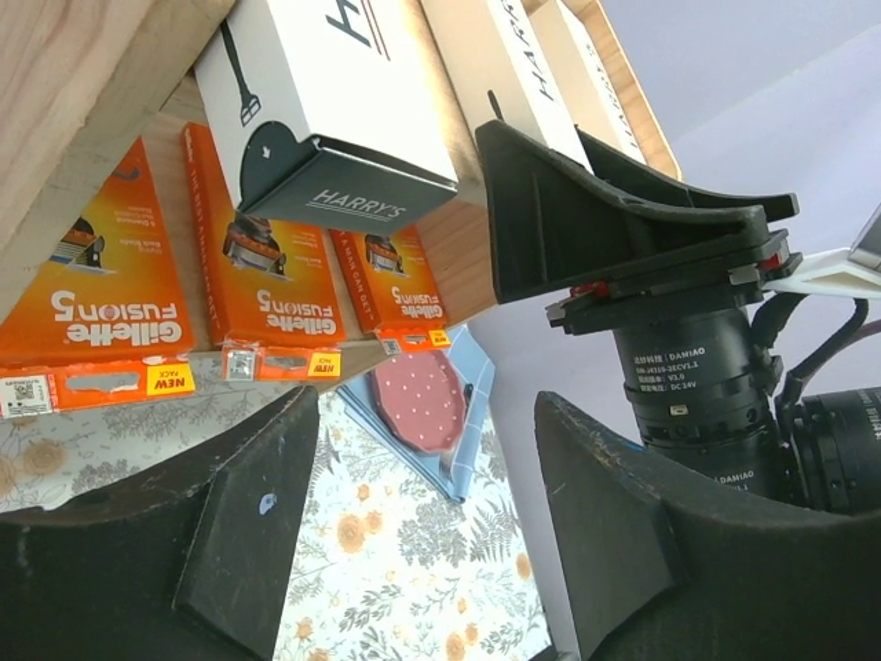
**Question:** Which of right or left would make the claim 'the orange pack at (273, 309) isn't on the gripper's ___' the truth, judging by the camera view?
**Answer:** Right

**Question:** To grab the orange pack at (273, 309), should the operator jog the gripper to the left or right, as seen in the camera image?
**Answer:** Left

